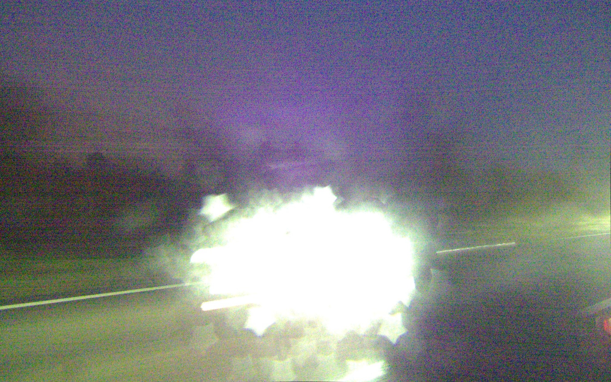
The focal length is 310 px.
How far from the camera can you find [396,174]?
1447 cm

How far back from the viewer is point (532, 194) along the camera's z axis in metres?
17.9

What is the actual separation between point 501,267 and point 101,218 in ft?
29.6

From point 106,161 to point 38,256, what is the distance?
2.53 meters

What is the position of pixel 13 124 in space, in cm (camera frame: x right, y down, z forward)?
(-661, -148, 703)

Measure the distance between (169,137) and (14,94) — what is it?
3503mm

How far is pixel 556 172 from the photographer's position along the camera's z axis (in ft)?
70.8

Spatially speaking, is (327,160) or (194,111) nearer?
(194,111)

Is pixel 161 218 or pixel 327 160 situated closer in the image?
pixel 161 218

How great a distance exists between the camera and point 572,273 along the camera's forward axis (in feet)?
20.1

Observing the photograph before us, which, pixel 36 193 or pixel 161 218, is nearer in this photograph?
pixel 36 193

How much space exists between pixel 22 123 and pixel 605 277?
12.8m

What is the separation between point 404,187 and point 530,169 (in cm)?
974

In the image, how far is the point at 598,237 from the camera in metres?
11.2

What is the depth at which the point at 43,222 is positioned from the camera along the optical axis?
718cm

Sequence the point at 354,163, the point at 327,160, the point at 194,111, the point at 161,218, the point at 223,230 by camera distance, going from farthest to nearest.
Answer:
the point at 354,163 → the point at 327,160 → the point at 194,111 → the point at 223,230 → the point at 161,218

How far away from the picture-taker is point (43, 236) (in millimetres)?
7134

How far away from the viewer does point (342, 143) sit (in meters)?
11.5

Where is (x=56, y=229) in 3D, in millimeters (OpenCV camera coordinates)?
(-5796, 801, 7223)

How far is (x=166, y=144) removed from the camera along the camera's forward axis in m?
8.72

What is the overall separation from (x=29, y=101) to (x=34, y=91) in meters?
0.65

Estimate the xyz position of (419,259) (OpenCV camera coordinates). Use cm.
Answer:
(150, 86, 419)

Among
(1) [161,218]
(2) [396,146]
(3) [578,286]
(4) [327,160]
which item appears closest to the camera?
(3) [578,286]
